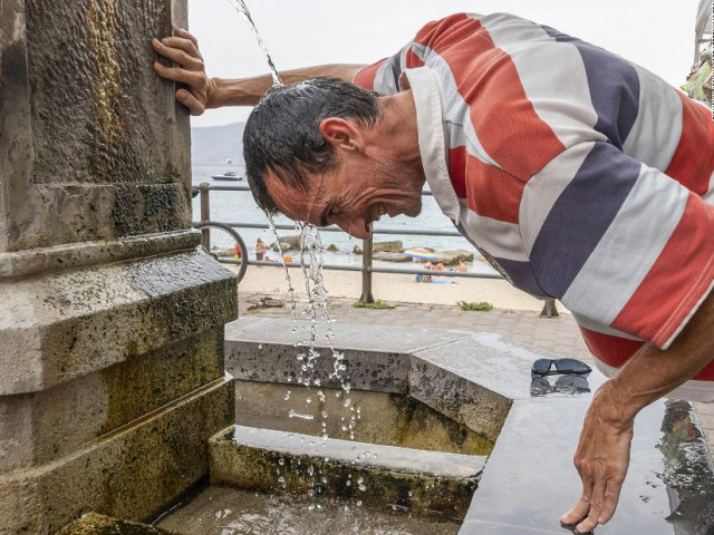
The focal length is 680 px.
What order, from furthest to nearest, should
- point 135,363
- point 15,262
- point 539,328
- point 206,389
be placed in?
1. point 539,328
2. point 206,389
3. point 135,363
4. point 15,262

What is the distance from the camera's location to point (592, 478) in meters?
1.45

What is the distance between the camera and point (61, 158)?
5.41 ft

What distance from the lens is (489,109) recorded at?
1.27 m

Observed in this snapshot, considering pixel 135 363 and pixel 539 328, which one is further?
pixel 539 328

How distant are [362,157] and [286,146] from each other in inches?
6.8

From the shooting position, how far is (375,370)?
3.03 m

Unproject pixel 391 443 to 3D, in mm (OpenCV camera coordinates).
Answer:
(151, 777, 3018)

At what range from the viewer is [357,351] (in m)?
3.01

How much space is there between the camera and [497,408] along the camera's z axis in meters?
2.51

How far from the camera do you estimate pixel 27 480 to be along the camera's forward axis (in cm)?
151

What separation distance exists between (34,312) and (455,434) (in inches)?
72.0

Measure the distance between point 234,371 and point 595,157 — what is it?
2426 millimetres

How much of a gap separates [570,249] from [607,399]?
1.25 feet

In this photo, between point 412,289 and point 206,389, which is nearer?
point 206,389

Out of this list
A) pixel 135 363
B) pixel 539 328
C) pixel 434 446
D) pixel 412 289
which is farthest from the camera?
pixel 412 289

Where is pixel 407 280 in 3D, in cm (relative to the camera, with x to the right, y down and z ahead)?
(80, 20, 1072)

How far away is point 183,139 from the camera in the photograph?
85.1 inches

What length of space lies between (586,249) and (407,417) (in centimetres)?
199

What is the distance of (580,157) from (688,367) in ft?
1.44

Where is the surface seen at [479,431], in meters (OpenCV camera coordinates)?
(0.48, 0.64, 2.66)

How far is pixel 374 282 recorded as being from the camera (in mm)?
10359

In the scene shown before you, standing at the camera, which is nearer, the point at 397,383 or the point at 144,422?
the point at 144,422
